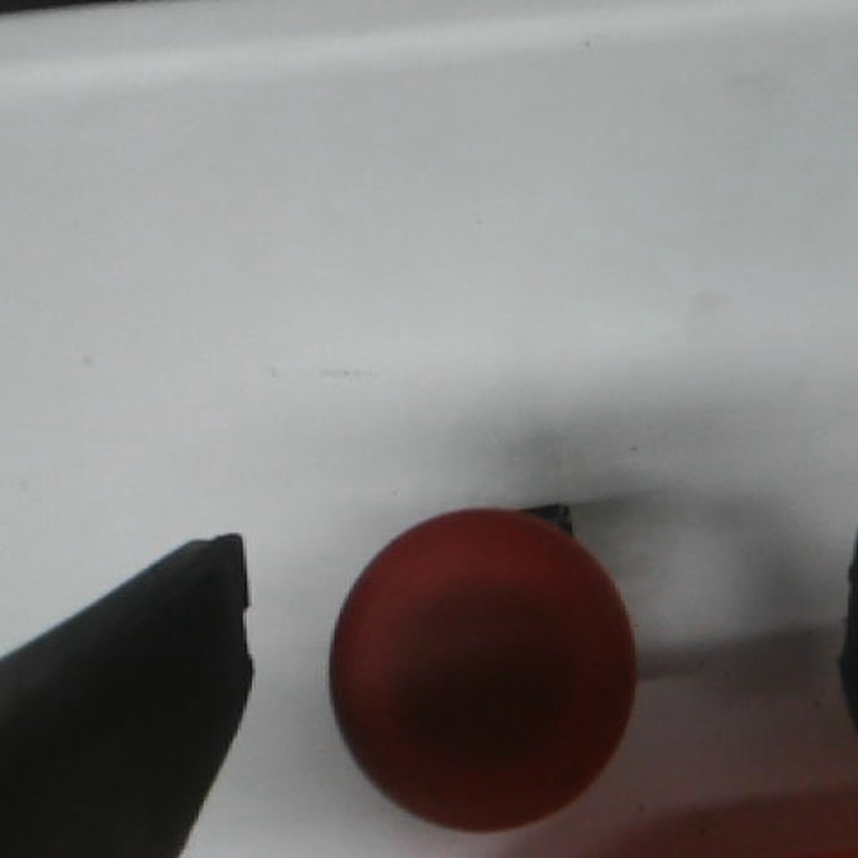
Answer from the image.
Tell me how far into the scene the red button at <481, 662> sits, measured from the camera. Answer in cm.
10.8 centimetres
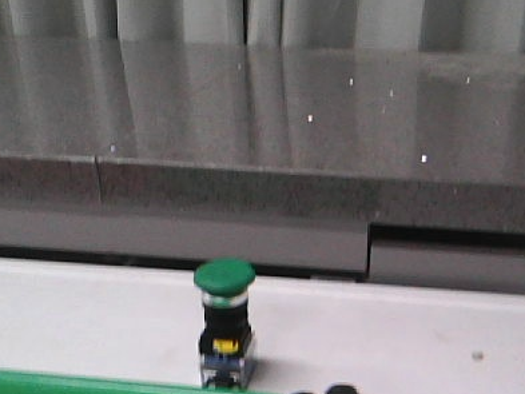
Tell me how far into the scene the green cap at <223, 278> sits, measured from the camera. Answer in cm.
39.9 centimetres
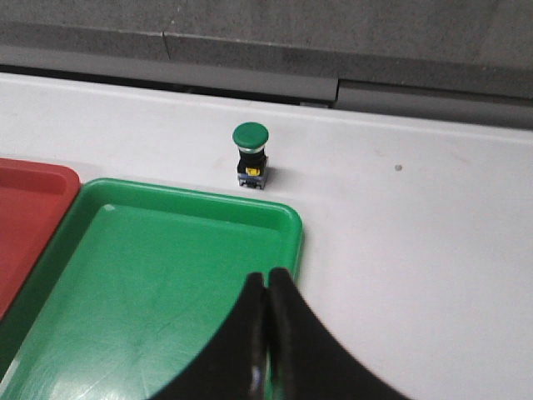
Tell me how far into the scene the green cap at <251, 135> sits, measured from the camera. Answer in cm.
42.7 centimetres
